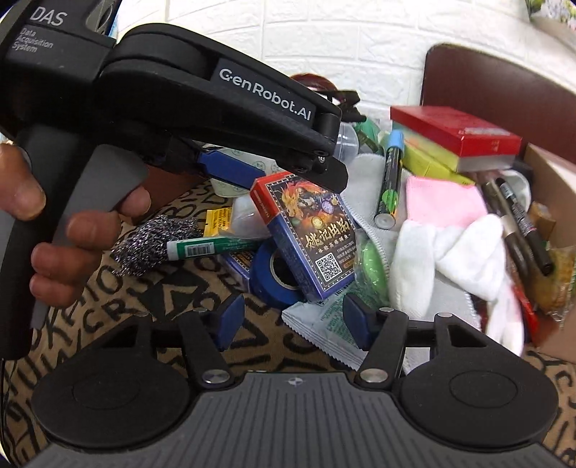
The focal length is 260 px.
Question: Depth to pixel (93, 335), please. I need it in cm. Number only.
Answer: 15.7

Question: Work out how far pixel (217, 108) is from the camera's viewpoint. I need it in cm. Number only.
Answer: 7.1

Question: I want to know how far pixel (117, 120) is from the steel scourer at (151, 244). I need it in cm. Number only.
Answer: 15.6

Question: Please report the distance between the lens and the green tube. I need it in cm. Number only.
Answer: 21.6

Question: Point to the blue tape roll.
Answer: (274, 277)

